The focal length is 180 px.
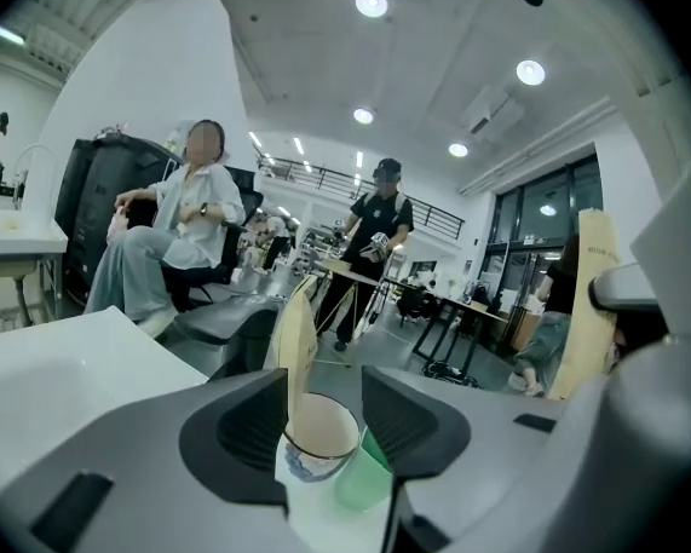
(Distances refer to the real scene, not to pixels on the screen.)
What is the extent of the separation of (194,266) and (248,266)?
2.855 metres

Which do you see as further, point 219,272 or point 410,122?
point 410,122

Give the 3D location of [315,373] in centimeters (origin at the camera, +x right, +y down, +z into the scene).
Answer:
(-19.1, 63.8, 110.6)

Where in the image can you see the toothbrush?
(297, 335)

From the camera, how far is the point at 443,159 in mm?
5004

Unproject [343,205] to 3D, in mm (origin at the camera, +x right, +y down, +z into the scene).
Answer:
(-59, -2385, 5868)

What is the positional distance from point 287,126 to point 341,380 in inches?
312.58

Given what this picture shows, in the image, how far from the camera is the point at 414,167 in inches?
229.65

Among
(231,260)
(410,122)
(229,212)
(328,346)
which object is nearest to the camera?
(229,212)

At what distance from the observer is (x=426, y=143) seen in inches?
186.42

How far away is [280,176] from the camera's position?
19.990 feet

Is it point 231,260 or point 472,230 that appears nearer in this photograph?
point 231,260

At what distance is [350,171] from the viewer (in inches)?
247.92

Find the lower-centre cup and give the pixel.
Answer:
(318, 439)

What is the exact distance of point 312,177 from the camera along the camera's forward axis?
20.101 feet

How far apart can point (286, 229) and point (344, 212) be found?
9.864 ft

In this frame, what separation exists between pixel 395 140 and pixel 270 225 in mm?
4932

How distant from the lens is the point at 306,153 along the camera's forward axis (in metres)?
6.389

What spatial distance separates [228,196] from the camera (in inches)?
31.32
